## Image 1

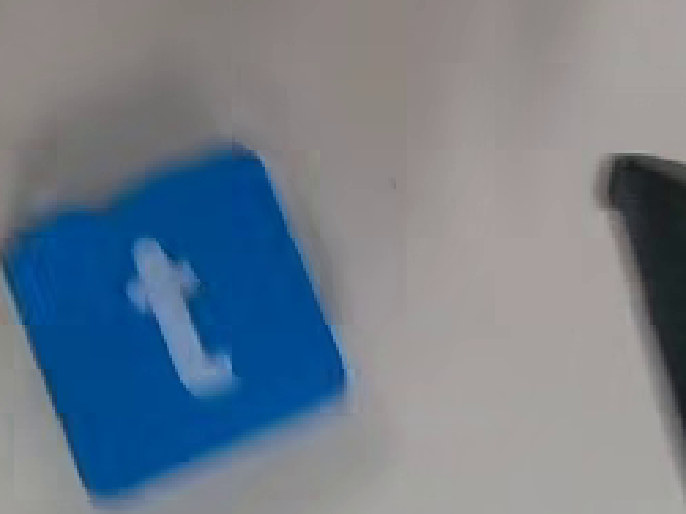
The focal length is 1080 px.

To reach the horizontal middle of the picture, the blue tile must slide right.
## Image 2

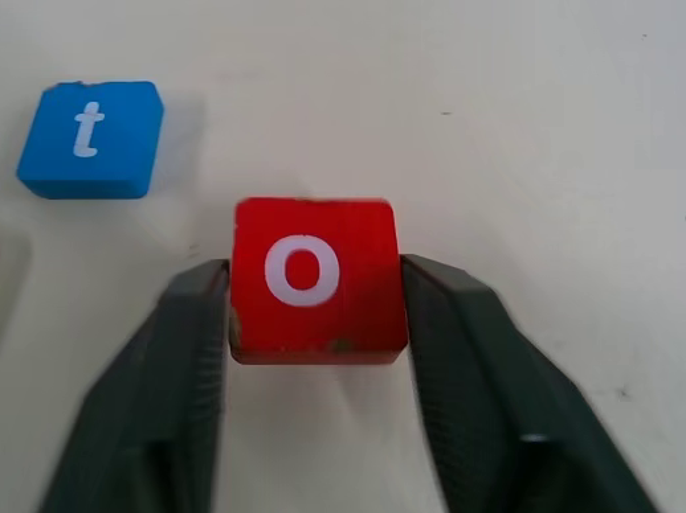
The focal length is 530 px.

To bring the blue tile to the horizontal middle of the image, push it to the right.
